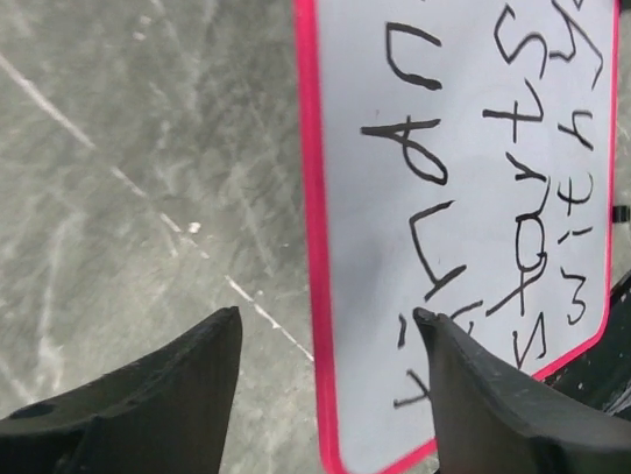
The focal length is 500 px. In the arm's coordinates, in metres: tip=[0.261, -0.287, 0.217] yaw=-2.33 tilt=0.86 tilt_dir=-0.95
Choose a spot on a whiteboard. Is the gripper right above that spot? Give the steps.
Whiteboard: pixel (364, 213)
Going straight down, the gripper lands at: (321, 308)
Offset right in the picture ≈ 0.017 m
Offset up in the picture ≈ 0.033 m
Picture right, in the arm's axes = (cos(yaw), sin(yaw)) = (cos(-2.33), sin(-2.33)) = (-0.688, -0.725)
Picture up, in the arm's axes = (-sin(yaw), cos(yaw)) = (0.725, -0.688)
Move = offset right × picture right + offset up × picture up = 0.017 × (-0.688, -0.725) + 0.033 × (0.725, -0.688) = (0.012, -0.035) m
New position = tip + move = (0.261, -0.287) + (0.012, -0.035) = (0.273, -0.322) m
Distance to move = √(0.012² + (-0.035)²) = 0.037 m
Lined up (within 0.02 m)? 0.037 ≥ 0.02, so no
